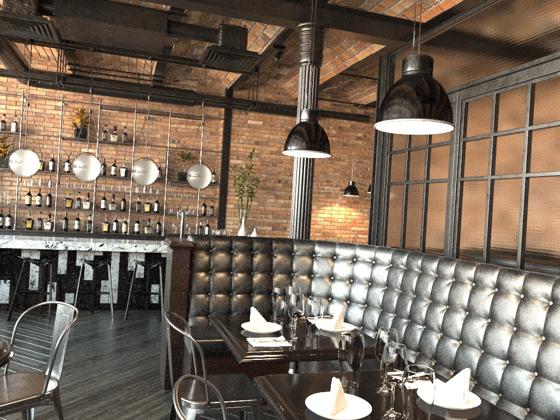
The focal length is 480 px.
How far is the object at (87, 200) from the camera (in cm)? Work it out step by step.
Endpoints: (88, 192), (88, 209)
Real span ≈ 28.1 cm
Apparent span = 209 − 192 = 17 px
Distance from the camera = focal length × real span / apparent span = 480 × 28.1 / 17 = 793.4 cm
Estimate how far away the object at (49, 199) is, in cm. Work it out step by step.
Endpoints: (49, 189), (48, 207)
Real span ≈ 29.4 cm
Apparent span = √((49 − 48)² + (207 − 189)²) = 18 px
Distance from the camera = focal length × real span / apparent span = 480 × 29.4 / 18 = 784.0 cm
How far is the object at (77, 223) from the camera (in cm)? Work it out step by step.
Endpoints: (78, 213), (76, 231)
Real span ≈ 30.0 cm
Apparent span = √((78 − 76)² + (231 − 213)²) = 18 px
Distance from the camera = focal length × real span / apparent span = 480 × 30.0 / 18 = 800.0 cm
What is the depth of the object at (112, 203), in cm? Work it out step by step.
Endpoints: (113, 193), (112, 210)
Real span ≈ 28.8 cm
Apparent span = √((113 − 112)² + (210 − 193)²) = 17 px
Distance from the camera = focal length × real span / apparent span = 480 × 28.8 / 17 = 813.2 cm
